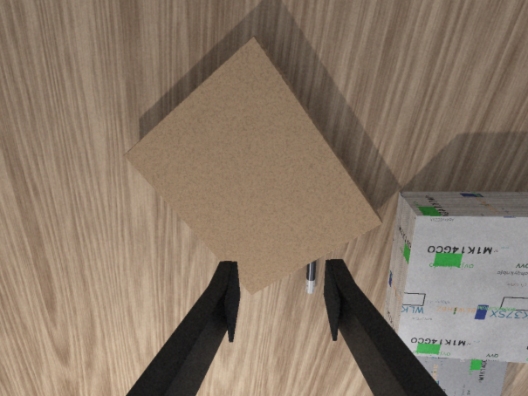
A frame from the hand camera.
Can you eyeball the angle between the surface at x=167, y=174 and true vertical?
around 90 deg
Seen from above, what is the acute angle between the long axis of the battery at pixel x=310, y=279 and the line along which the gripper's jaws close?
around 88 deg
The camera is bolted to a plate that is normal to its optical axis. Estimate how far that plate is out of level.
around 24 deg
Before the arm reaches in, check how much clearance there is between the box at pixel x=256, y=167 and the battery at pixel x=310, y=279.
around 0.3 in
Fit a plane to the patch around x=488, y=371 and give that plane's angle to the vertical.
around 90 deg
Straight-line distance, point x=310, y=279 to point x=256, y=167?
around 5.9 in
